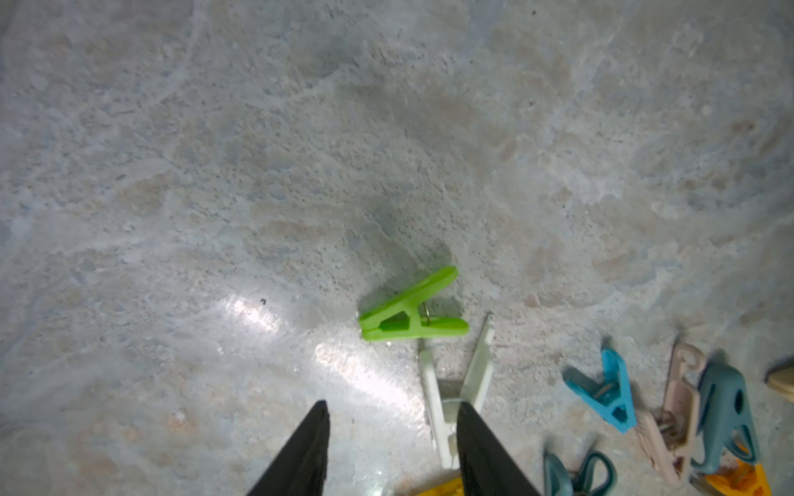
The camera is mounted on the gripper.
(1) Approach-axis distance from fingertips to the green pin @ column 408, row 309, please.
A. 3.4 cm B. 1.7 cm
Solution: A. 3.4 cm
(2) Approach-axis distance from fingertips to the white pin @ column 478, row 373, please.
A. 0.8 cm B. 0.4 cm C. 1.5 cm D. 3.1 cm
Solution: D. 3.1 cm
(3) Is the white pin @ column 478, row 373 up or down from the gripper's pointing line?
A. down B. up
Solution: A. down
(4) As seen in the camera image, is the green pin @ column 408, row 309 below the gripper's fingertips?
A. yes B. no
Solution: B. no
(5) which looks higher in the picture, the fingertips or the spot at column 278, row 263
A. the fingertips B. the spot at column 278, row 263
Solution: B. the spot at column 278, row 263
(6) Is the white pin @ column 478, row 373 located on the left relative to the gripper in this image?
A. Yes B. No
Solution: B. No
